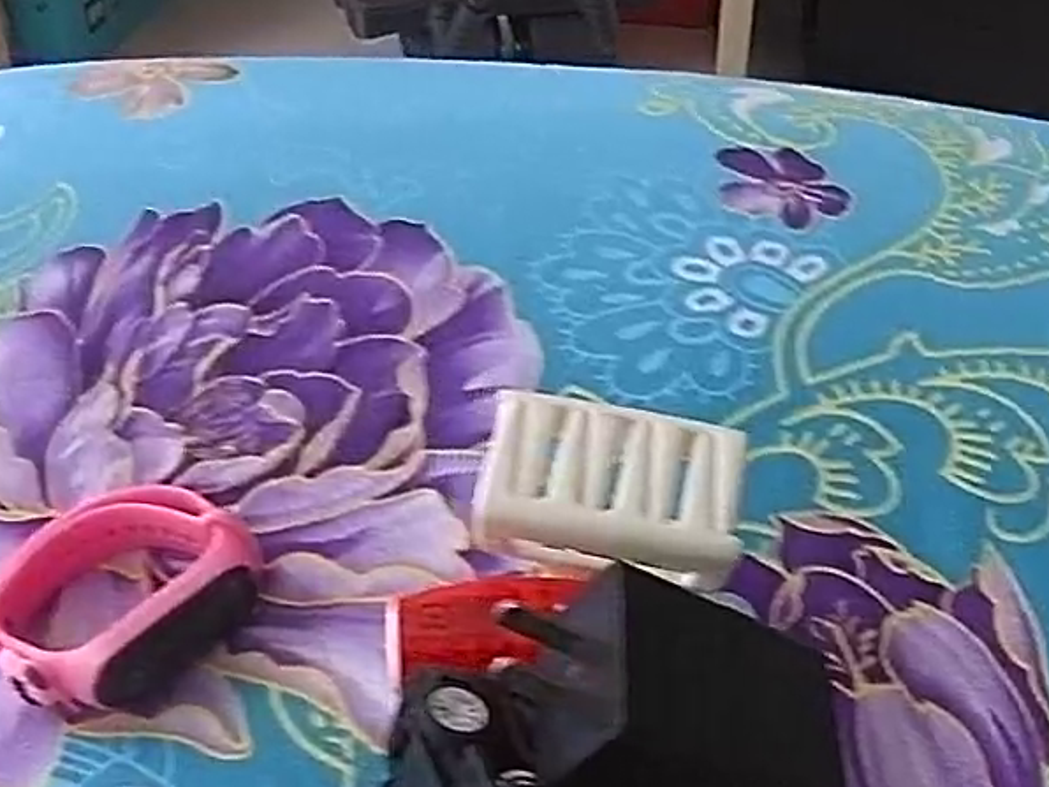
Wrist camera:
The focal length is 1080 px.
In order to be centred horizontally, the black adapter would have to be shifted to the left.
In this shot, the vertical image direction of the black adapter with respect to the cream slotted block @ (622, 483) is down.
